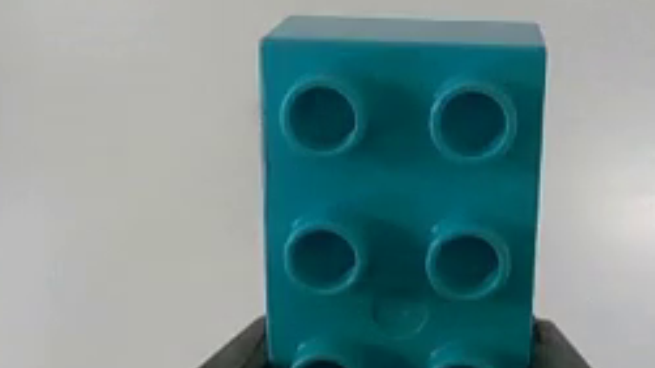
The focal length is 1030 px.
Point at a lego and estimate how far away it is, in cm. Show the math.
Position in the image: (400, 121)
Edges: (268, 275), (534, 282)
Apparent size = √((534 - 268)² + (282 - 275)²) = 266 px
Physical size ≈ 3.1 cm
Distance = focal length · physical size / apparent size = 1030 · 3.1 / 266 = 12.0 cm
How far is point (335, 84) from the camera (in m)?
0.112
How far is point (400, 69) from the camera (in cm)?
11.3
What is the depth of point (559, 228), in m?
0.344
